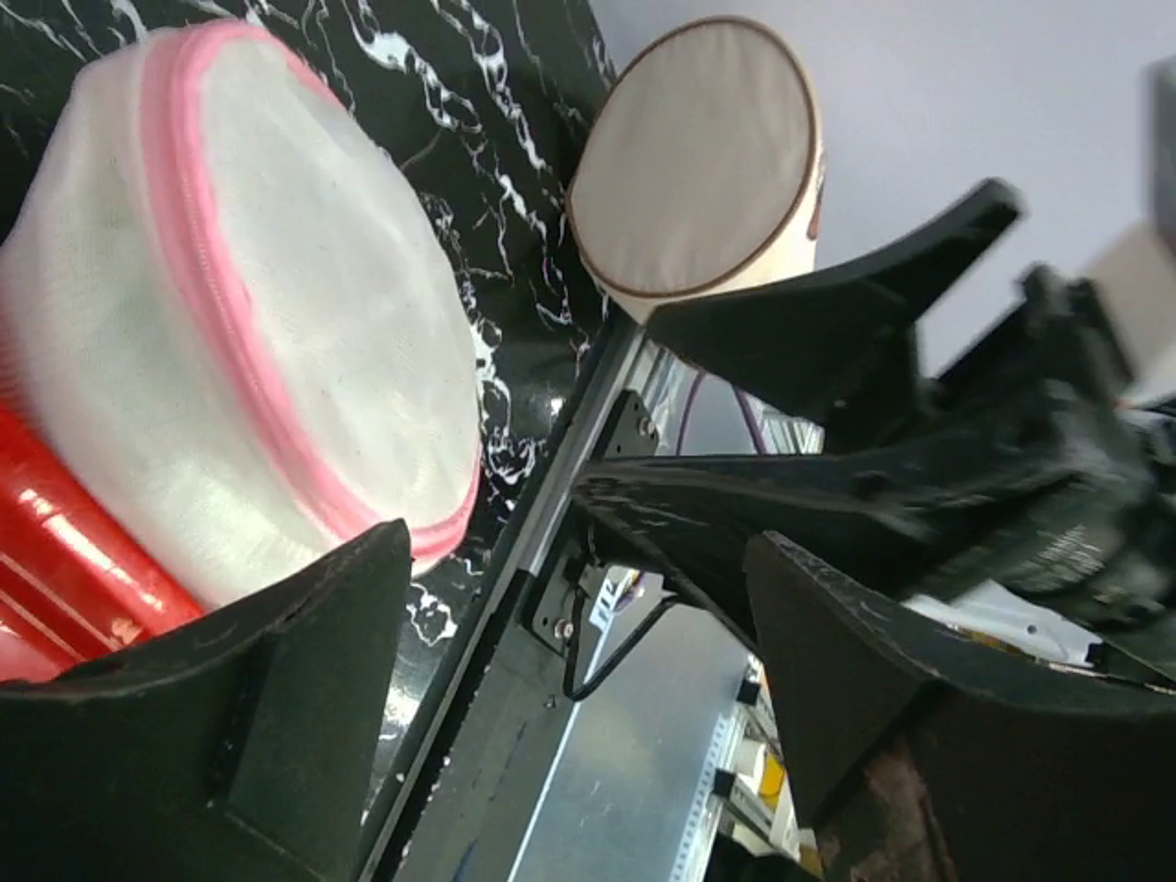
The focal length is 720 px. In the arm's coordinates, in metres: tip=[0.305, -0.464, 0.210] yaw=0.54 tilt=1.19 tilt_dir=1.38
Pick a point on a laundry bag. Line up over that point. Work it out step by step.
Laundry bag: pixel (701, 175)
Going straight down, the gripper lands at: (352, 505)
Offset right in the image ≈ 0.267 m
Offset up in the image ≈ 0.148 m
Image right, in the arm's axes = (cos(yaw), sin(yaw)) = (cos(0.54), sin(0.54)) = (0.858, 0.514)
Image up, in the arm's axes = (-sin(yaw), cos(yaw)) = (-0.514, 0.858)
Move = offset right × image right + offset up × image up = 0.267 × (0.858, 0.514) + 0.148 × (-0.514, 0.858) = (0.153, 0.264) m
Goal = tip + move = (0.305, -0.464) + (0.153, 0.264) = (0.458, -0.200) m
Length of the move = √(0.153² + 0.264²) = 0.305 m
Already lined up (within 0.02 m)? 0.305 ≥ 0.02, so no
